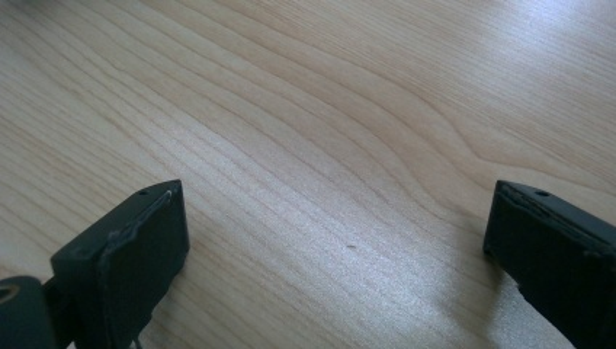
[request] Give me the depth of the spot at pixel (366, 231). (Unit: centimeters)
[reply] 10
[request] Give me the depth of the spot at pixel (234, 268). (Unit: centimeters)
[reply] 10
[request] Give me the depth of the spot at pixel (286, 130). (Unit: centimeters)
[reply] 12
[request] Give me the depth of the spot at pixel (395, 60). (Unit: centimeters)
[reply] 13
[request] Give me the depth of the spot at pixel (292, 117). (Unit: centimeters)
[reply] 12
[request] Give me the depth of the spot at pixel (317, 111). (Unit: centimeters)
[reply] 12
